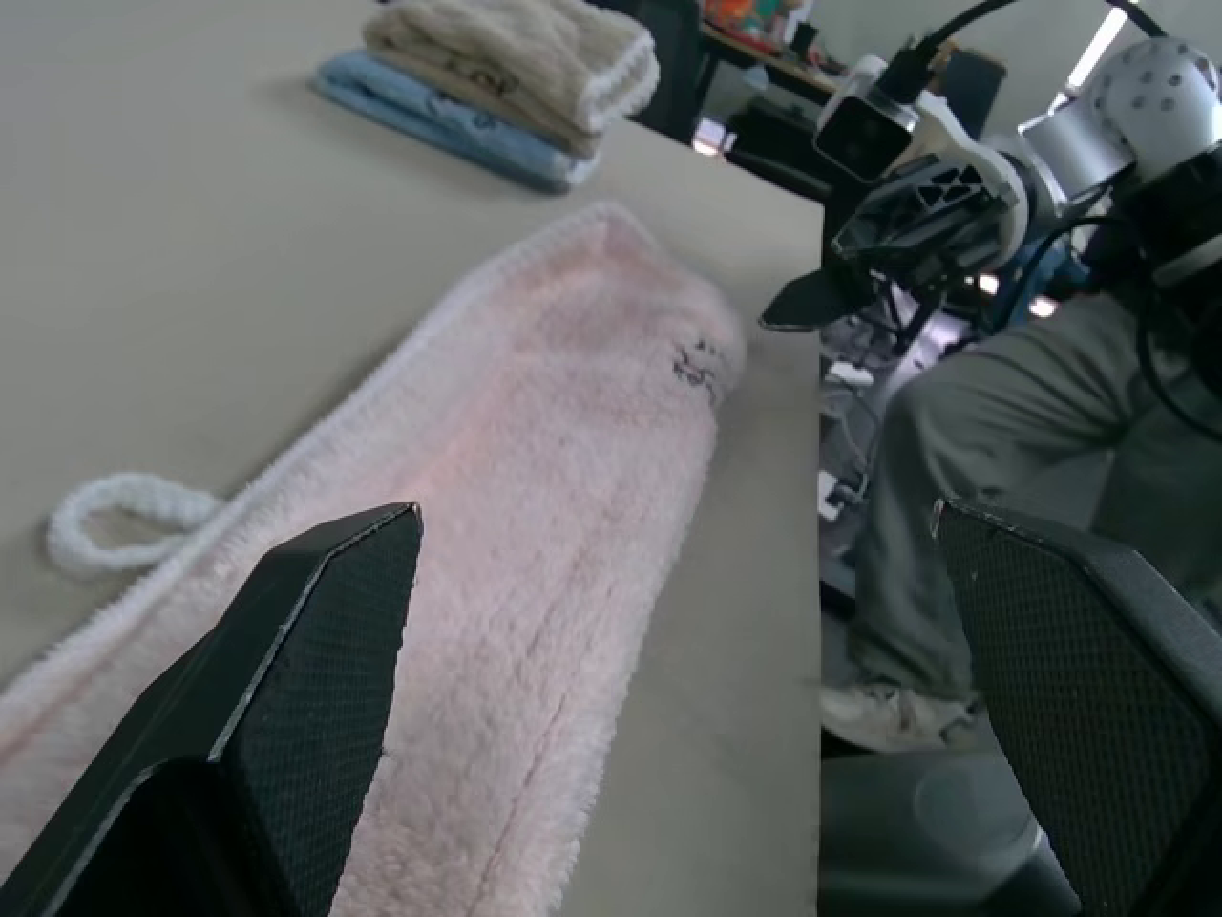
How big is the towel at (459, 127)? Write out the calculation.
Real size ≈ 17.2 cm
Edge pixels: (323, 65), (579, 183)
Size in the image = sqrt((579 - 323)^2 + (183 - 65)^2) = 282 px
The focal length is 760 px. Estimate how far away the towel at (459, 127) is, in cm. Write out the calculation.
Depth = focal length * real size / size in the image = 760 * 17.2 / 282 = 46.4 cm
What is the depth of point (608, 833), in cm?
16.1
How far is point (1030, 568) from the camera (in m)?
0.079
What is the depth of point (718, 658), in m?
0.214
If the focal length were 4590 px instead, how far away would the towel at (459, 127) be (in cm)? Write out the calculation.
Depth = focal length * real size / size in the image = 4590 * 17.2 / 282 = 280.0 cm
